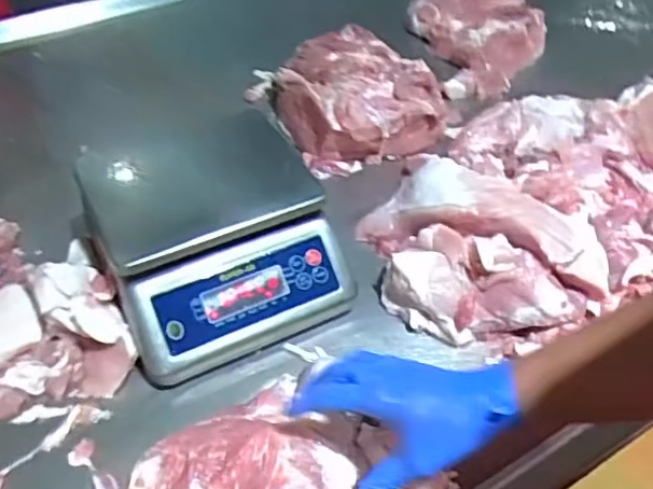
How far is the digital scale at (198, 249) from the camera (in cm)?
69.1
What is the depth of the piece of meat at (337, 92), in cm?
92.3
